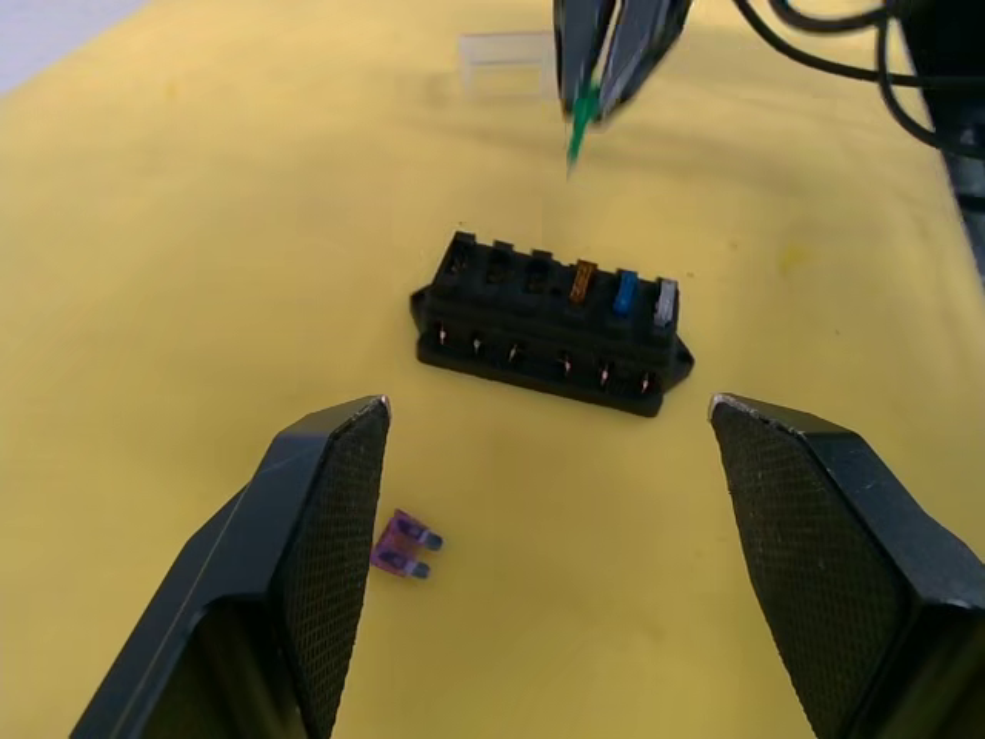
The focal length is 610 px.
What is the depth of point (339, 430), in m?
0.08
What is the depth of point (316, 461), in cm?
7.0
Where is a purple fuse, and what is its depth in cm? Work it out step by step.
Location: (404, 548)
Endpoints: (395, 573), (421, 521)
Size in the image = √((421 - 395)² + (573 - 521)²) = 58 px
Actual size ≈ 1.7 cm
Depth = focal length · actual size / size in the image = 610 · 1.7 / 58 = 17.9 cm
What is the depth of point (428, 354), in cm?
22.3
